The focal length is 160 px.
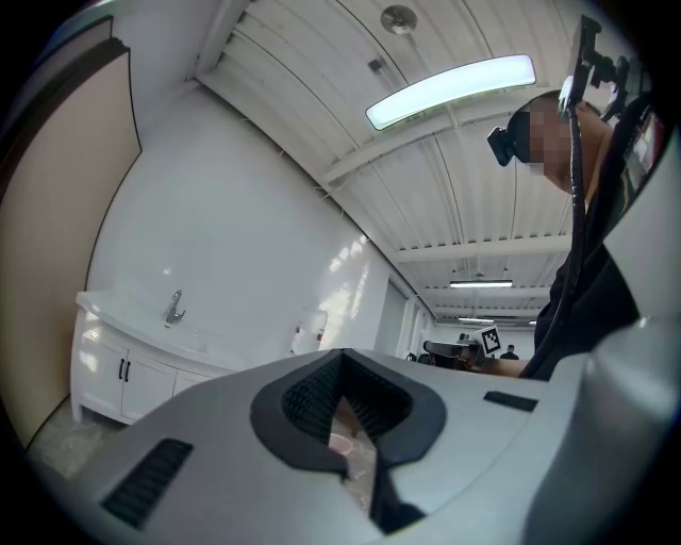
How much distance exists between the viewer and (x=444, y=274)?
10.427 ft

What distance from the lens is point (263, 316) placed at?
4.701 ft

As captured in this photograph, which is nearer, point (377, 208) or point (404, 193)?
point (404, 193)

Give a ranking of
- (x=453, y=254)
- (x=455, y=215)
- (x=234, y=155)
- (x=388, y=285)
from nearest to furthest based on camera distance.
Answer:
(x=234, y=155) → (x=455, y=215) → (x=453, y=254) → (x=388, y=285)

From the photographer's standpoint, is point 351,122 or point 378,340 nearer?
point 351,122

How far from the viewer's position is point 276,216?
1.57m

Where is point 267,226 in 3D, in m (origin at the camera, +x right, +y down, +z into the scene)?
(-0.723, -0.467, 1.502)

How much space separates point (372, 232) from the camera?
2550mm

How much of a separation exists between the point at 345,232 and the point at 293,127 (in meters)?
1.51

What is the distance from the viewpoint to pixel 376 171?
1.70 metres

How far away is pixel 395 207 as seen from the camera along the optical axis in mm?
2092

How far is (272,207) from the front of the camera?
60.72 inches

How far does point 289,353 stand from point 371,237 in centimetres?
204.4

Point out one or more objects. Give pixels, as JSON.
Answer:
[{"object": "cabinet", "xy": [129, 367]}]

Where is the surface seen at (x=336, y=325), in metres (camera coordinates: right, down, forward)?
(-0.043, 0.713, 2.124)

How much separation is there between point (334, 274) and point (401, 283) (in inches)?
86.34

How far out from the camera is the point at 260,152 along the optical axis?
1408 millimetres

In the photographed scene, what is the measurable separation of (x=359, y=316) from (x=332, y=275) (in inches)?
33.55
